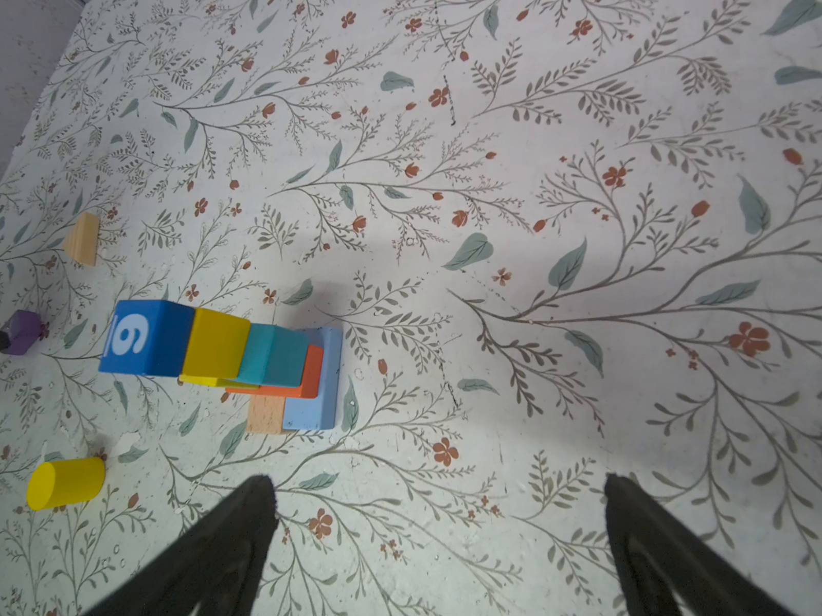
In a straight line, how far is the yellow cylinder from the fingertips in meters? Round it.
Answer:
Approx. 0.32 m
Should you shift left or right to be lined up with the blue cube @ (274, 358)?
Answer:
Left
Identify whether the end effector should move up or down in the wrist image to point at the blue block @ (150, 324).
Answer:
Up
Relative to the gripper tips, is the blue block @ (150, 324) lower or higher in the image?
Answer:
Higher
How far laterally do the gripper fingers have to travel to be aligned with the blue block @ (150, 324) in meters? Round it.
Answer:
Left 0.12 m
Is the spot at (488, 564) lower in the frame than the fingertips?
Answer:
Yes
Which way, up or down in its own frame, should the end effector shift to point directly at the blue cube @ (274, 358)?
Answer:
Down
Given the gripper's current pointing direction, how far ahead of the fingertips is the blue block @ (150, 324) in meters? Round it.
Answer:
Approx. 0.06 m
